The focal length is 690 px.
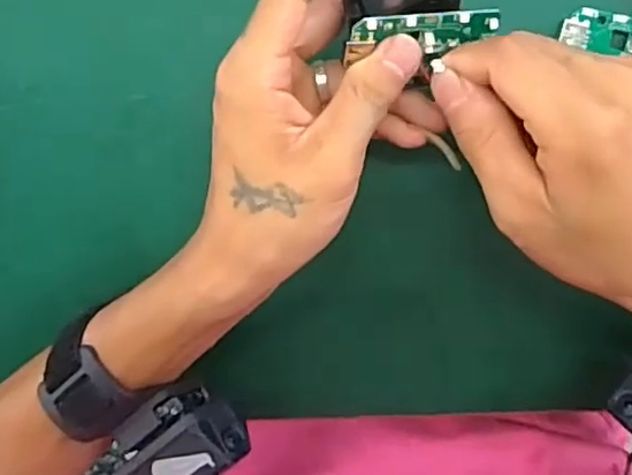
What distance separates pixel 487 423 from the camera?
0.46 meters

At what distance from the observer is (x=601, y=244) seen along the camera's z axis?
0.25 meters

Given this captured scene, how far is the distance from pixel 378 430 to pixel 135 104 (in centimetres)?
25.5

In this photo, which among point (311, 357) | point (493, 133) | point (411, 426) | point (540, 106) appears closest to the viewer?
point (540, 106)

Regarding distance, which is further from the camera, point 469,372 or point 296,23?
point 469,372

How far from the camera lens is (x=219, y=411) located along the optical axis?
318 millimetres

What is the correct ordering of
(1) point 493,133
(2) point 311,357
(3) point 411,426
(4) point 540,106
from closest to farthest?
1. (4) point 540,106
2. (1) point 493,133
3. (2) point 311,357
4. (3) point 411,426

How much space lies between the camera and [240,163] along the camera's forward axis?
25.8cm

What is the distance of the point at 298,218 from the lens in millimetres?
260

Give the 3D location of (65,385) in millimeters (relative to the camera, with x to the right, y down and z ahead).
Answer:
(-106, 60, 305)

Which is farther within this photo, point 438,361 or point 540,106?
point 438,361

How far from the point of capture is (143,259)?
0.35 metres

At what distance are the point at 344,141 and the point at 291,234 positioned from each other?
41mm

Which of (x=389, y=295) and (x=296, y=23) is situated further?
(x=389, y=295)

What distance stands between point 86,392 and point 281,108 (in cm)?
14.6

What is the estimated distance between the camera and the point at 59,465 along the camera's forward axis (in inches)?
12.97

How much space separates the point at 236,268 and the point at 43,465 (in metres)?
0.14

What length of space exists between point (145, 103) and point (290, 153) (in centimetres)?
10.8

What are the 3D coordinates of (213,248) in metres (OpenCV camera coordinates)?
(-0.039, 0.003, 0.271)

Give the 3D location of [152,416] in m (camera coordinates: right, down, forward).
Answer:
(-0.072, 0.076, 0.319)

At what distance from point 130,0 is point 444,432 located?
12.52 inches

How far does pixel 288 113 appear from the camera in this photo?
0.25 metres

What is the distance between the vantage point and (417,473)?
446 millimetres
